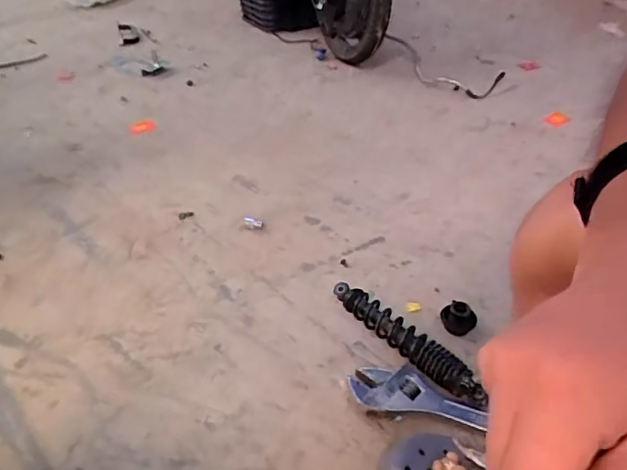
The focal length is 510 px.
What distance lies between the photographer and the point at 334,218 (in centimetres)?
107.3

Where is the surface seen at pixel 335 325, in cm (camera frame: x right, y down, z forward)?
(3.6, 14.7, 82.3)

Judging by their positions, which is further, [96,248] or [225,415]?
[96,248]

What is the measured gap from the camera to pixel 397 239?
100.7 centimetres

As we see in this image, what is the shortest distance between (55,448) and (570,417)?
70.0 cm

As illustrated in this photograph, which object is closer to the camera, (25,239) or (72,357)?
(72,357)

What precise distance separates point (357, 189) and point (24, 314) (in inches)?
27.58

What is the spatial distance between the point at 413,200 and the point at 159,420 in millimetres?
690

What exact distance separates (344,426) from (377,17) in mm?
1386

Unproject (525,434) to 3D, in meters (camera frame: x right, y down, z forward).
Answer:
(0.069, 0.064, 0.163)

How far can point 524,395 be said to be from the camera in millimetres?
166

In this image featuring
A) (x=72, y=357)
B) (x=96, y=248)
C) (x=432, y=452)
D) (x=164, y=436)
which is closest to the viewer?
(x=432, y=452)

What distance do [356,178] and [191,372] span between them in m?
0.616

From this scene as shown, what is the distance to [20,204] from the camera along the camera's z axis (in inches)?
44.43

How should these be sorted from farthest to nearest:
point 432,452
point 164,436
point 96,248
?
point 96,248 → point 164,436 → point 432,452

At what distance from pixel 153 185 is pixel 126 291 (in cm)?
37.7

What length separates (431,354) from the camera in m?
0.723

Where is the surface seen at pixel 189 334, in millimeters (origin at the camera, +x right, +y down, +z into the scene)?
(-199, 160, 818)

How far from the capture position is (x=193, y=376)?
0.755m

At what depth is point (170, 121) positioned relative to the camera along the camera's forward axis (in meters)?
1.402

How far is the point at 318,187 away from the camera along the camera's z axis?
1.119 metres

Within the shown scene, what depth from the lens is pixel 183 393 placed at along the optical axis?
730 mm

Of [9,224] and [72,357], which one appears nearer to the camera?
[72,357]
